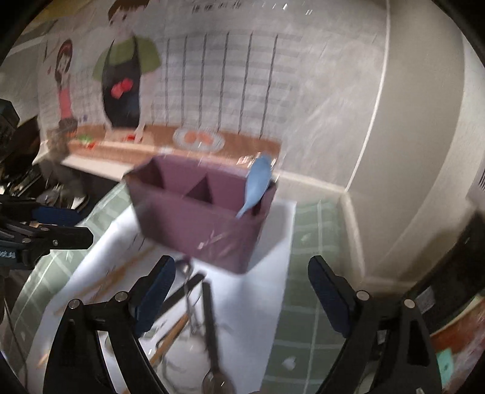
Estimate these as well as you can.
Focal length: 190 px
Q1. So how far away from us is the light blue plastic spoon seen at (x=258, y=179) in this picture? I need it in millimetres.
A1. Around 216mm.

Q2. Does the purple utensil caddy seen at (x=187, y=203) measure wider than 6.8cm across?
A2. Yep.

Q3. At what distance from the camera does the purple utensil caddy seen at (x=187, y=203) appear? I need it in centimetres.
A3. Around 18.1cm.

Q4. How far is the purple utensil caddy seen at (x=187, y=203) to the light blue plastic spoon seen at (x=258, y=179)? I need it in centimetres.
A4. Around 8.6cm.

